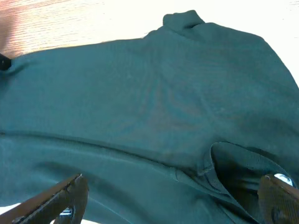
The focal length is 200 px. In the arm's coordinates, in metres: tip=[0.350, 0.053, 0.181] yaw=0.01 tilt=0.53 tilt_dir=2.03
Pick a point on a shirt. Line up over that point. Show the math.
Shirt: at (137, 93)
Where the gripper would land: (207, 142)
Gap right in the image ≈ -0.107 m
Gap up in the image ≈ 0.071 m
Image right, in the arm's axes = (cos(yaw), sin(yaw)) = (cos(0.01), sin(0.01)) = (1.000, 0.010)
Image up, in the arm's axes = (-sin(yaw), cos(yaw)) = (-0.010, 1.000)
Move = gap right × image right + gap up × image up = -0.107 × (1.000, 0.010) + 0.071 × (-0.010, 1.000) = (-0.108, 0.070) m
New position = tip + move = (0.350, 0.053) + (-0.108, 0.070) = (0.242, 0.123) m
Length of the move = √((-0.108)² + 0.070²) = 0.129 m
Lined up before the move (within 0.02 m)? 0.129 ≥ 0.02, so no
